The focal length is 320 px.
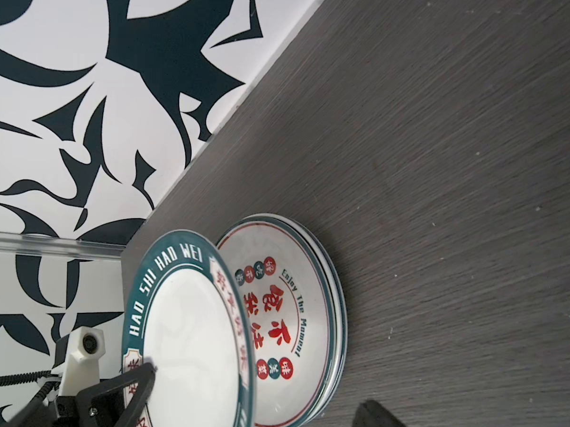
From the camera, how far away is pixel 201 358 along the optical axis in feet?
0.727

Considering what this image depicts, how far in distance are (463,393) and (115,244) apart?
74.2 cm

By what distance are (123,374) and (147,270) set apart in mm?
90

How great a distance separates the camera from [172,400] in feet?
0.753

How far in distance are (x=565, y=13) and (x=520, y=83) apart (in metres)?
0.036

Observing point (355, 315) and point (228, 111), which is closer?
point (355, 315)

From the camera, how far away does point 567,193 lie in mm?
224

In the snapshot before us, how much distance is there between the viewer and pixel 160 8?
1.155 ft

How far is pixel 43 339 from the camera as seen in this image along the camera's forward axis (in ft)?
1.830

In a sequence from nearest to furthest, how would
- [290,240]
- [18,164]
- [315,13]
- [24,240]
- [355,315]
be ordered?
[355,315] < [290,240] < [315,13] < [18,164] < [24,240]

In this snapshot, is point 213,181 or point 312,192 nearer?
point 312,192

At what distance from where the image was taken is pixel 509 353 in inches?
8.91

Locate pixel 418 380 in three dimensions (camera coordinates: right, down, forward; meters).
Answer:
(0.092, 0.114, 0.254)

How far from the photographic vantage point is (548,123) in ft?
0.773

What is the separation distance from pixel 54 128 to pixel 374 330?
486mm

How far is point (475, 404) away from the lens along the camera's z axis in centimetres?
23.1

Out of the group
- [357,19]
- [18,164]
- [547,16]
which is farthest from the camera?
[18,164]

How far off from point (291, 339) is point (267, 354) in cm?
3.7

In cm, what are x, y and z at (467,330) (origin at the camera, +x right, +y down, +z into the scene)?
(11.4, 7.3, 24.1)

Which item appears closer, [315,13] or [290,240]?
[290,240]

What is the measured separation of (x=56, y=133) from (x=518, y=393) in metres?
0.565

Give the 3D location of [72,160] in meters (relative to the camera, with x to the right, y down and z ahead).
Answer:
(-0.359, -0.087, 0.478)

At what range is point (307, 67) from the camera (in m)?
0.374
